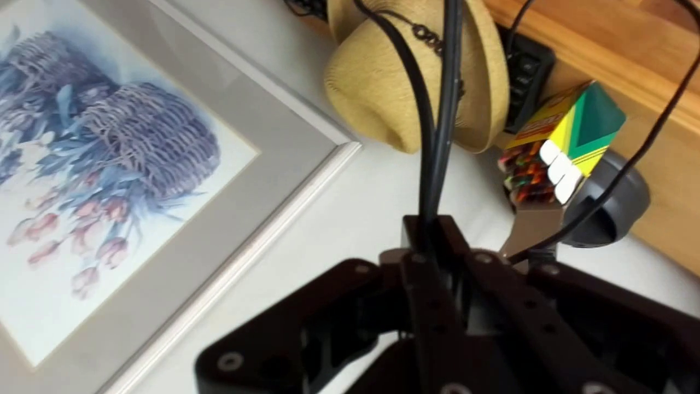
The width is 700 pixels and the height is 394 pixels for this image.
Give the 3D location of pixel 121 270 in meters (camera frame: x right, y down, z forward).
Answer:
(-0.356, 0.110, 0.620)

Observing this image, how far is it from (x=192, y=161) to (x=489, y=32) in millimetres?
506

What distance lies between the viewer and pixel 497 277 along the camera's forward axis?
0.115 meters

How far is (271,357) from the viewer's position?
3.40 inches

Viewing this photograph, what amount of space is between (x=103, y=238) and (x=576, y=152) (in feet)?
2.211

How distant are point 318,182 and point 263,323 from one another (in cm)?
55.4

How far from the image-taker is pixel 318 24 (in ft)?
2.290

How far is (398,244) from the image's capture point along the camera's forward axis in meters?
0.615

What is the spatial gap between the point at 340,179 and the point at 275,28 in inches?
13.34

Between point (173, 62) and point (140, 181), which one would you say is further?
point (173, 62)

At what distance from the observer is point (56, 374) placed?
573 mm

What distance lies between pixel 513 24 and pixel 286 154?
39.6 centimetres

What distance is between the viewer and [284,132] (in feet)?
2.263

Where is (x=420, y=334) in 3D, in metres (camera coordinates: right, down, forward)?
(0.015, 0.029, 0.086)

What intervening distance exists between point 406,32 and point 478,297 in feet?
1.281

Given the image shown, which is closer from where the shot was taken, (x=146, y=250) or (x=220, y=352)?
(x=220, y=352)

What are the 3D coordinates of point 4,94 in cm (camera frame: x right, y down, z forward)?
(-65.6, -19.6, 75.8)

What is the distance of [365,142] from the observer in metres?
0.671

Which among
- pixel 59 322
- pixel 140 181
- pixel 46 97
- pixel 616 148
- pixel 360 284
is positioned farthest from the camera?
pixel 46 97

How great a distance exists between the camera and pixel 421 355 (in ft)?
0.258

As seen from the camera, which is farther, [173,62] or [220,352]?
[173,62]

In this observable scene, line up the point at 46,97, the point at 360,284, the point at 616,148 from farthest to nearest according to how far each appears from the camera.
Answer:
the point at 46,97
the point at 616,148
the point at 360,284

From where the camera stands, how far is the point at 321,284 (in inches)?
4.42
